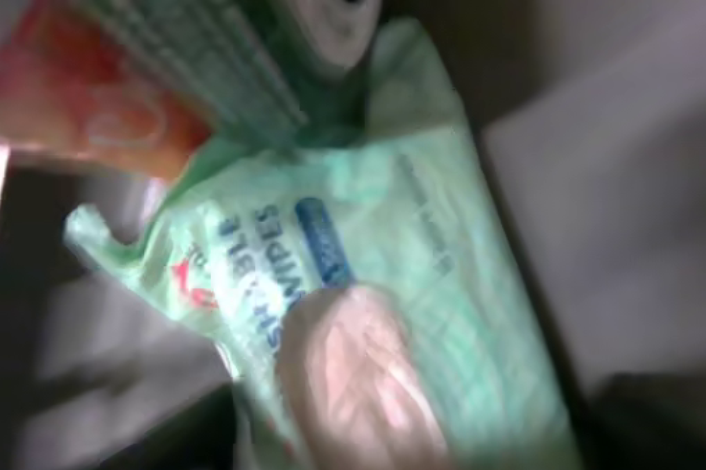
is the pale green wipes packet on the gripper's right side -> No
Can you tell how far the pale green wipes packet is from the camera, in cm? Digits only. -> 7
